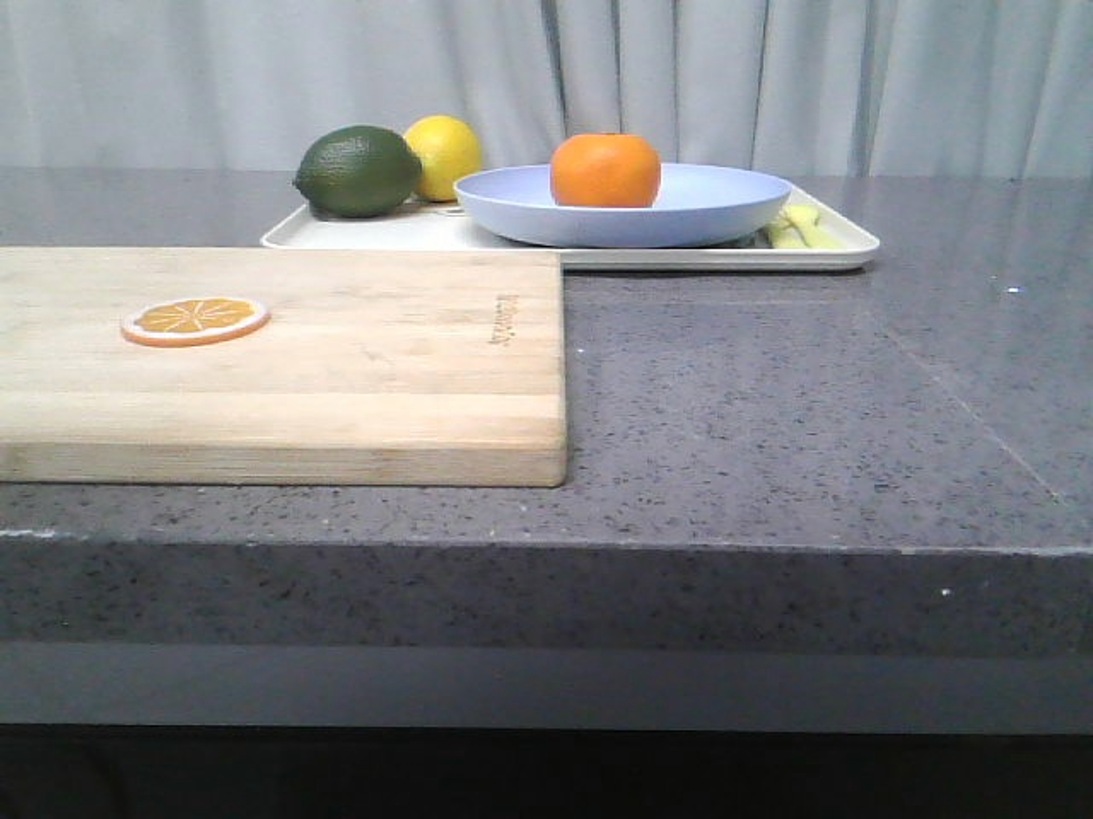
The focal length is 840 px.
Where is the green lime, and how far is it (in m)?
(366, 169), 0.590 m
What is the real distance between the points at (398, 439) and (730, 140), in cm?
64.9
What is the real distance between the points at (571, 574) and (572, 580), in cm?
0.3
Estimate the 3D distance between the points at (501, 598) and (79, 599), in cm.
12.8
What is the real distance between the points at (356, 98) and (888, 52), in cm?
51.1
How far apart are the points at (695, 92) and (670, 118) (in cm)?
3.3
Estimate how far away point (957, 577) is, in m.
0.246
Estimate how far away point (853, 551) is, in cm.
24.5
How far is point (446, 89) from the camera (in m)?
0.802
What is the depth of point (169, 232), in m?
0.864
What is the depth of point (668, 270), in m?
0.493
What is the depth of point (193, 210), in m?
0.855
